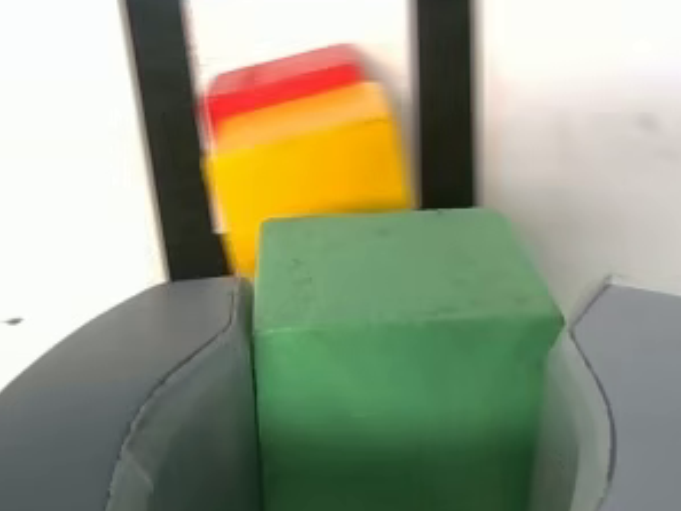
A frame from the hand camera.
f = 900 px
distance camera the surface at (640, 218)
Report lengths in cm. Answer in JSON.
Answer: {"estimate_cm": 28.3}
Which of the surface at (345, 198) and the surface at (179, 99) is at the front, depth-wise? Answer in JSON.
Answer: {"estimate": "surface at (345, 198)"}
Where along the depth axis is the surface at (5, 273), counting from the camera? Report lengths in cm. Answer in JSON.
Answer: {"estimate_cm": 27.9}
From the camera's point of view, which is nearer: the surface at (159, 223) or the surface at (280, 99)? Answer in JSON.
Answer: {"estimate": "surface at (280, 99)"}
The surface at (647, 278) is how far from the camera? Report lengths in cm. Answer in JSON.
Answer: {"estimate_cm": 28.9}
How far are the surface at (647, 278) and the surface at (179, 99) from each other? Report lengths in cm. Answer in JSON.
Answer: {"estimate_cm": 15.3}
